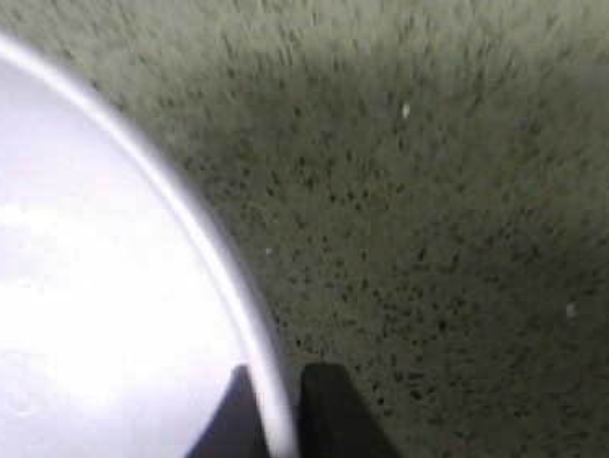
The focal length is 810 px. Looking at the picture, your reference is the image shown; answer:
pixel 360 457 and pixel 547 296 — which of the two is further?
pixel 547 296

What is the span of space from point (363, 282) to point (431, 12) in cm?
8.5

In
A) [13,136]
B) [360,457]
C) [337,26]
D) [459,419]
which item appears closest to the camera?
[360,457]

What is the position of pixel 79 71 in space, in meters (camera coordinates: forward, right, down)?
(0.262, -0.073, -0.051)

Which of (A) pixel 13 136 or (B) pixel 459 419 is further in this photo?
(B) pixel 459 419

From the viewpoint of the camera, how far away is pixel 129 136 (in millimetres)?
109

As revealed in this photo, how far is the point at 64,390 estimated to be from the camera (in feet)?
0.519

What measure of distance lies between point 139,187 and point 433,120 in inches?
4.90

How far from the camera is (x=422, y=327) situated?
0.755ft

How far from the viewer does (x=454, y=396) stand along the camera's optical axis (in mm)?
227

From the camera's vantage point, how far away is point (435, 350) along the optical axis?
0.229 metres

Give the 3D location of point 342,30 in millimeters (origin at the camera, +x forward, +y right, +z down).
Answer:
(250, 12, -61)

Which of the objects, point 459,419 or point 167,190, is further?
point 459,419

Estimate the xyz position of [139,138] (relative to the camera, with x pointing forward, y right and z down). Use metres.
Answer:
(0.110, -0.022, -0.012)

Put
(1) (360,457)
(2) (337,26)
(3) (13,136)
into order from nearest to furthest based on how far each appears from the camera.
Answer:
(1) (360,457)
(3) (13,136)
(2) (337,26)

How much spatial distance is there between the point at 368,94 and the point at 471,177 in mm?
40

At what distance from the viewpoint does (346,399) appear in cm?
10.5

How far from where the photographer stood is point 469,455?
22.4cm

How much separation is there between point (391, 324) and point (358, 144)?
0.054 metres

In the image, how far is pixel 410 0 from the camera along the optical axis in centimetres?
24.8

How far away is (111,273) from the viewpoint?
0.152m

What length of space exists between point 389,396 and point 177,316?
3.84 inches

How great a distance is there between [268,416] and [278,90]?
0.164m
